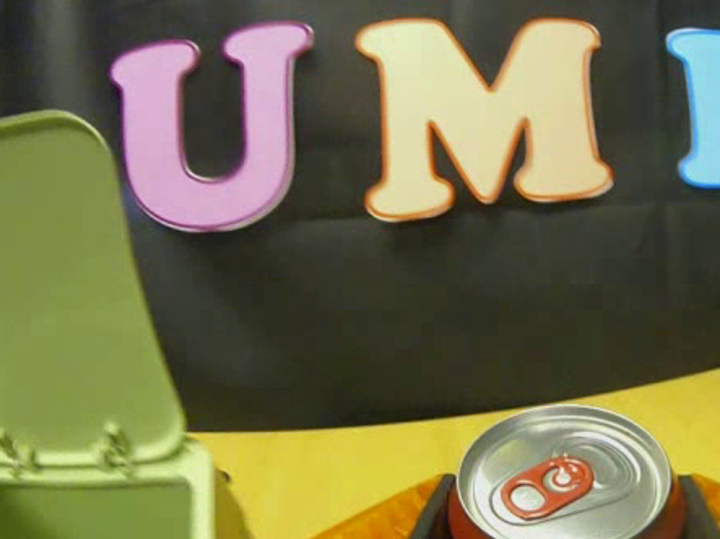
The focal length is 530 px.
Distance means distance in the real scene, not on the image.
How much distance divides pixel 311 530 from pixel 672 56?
83.1 centimetres

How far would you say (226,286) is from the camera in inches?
26.70

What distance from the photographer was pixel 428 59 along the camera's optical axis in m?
0.607

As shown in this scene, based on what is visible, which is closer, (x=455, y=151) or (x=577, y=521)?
(x=577, y=521)

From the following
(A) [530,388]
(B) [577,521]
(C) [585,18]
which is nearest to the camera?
(B) [577,521]

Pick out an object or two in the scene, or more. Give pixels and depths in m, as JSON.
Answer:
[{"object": "can", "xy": [564, 520], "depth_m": 0.084}]

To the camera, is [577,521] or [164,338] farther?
[164,338]

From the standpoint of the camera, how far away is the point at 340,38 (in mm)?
608

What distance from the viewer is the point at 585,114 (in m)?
0.605

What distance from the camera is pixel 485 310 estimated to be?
667mm

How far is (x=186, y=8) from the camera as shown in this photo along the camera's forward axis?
604mm

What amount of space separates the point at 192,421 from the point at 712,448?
726mm

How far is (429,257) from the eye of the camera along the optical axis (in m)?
0.656

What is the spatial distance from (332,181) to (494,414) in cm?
42.4

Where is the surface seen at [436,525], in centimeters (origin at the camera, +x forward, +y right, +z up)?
(10.9, 1.2, -6.9)

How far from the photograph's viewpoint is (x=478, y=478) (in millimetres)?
99

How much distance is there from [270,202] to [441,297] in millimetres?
262

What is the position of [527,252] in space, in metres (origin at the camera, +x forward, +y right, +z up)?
(0.647, 0.219, 0.025)
